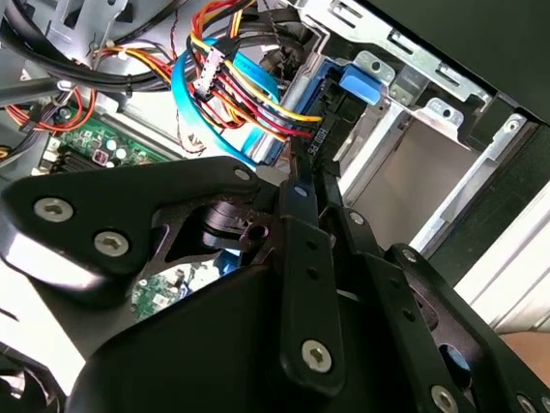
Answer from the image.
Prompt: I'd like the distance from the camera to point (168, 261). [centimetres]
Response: That's 10.0 centimetres.

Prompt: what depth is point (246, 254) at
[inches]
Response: Around 4.6 inches.

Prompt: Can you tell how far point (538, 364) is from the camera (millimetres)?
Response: Close to 368 millimetres.

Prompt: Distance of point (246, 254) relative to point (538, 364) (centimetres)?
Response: ~39.3 centimetres

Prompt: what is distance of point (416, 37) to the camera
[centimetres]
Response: Its depth is about 13.9 centimetres.

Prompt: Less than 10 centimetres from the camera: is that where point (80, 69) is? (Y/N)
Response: N.

